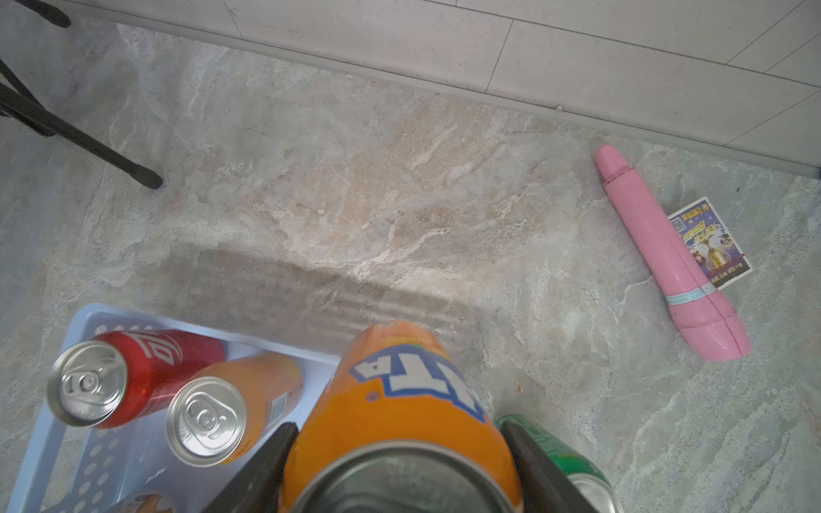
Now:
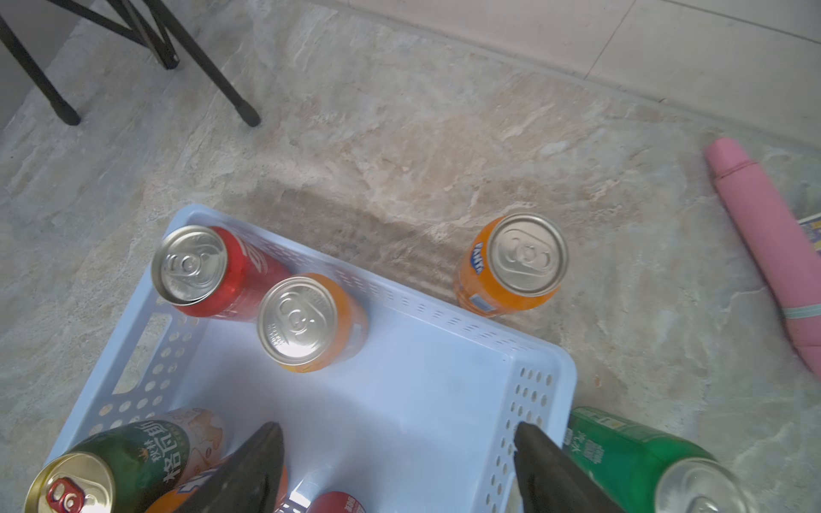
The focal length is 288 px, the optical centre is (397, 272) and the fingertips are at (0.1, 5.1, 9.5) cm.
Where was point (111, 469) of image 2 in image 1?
out of view
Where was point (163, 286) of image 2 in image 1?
[65, 410]
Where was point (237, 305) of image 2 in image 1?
[154, 403]
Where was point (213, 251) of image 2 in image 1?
[111, 363]
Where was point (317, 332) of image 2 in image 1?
[230, 426]
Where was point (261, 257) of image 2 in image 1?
[172, 346]
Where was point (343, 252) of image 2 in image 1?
[270, 306]
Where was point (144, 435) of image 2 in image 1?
out of view
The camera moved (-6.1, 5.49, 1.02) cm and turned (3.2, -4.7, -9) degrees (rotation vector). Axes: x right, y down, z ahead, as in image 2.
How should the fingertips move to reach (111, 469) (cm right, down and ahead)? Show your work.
Match in image 1: out of view, so can't triangulate
Depth by eye ≈ 18.4 cm
Right of the camera ≈ -18.3 cm
Down from the camera ≈ 11.7 cm
Offset = (right, down, depth) - fingertips = (-18.3, 11.7, 18.4) - (0.1, 5.1, 9.5) = (-18.4, 6.6, 8.9) cm
If I closed now, would that point be between the fingertips? no
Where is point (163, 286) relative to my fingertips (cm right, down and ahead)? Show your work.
Match in image 1: (65, 410)
Lens distortion: small, but non-square pixels can throw off triangulation
Depth by eye ≈ 20.6 cm
Right of the camera = (x - centre x) · depth / focal length = (163 - 397) · 20.6 / 288 = -16.7 cm
Down from the camera = (y - centre y) · depth / focal length = (286 - 272) · 20.6 / 288 = 1.0 cm
Offset = (right, down, depth) - fingertips = (-16.7, 1.0, 20.6) - (0.1, 5.1, 9.5) = (-16.8, -4.1, 11.1) cm
If I closed now, would that point be between the fingertips? no
